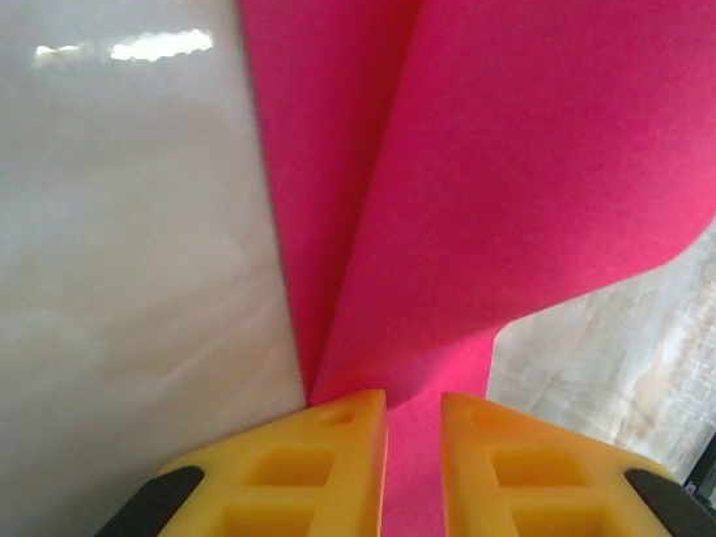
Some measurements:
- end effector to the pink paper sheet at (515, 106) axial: 1.1 cm
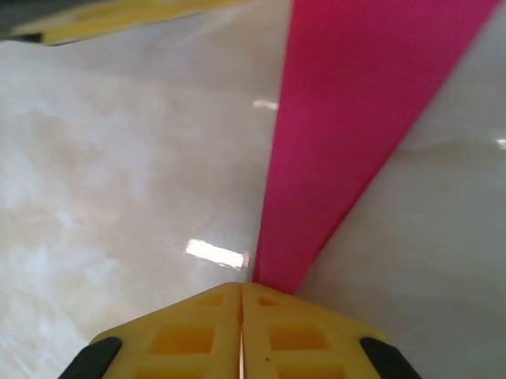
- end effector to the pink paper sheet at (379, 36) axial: 1.1 cm
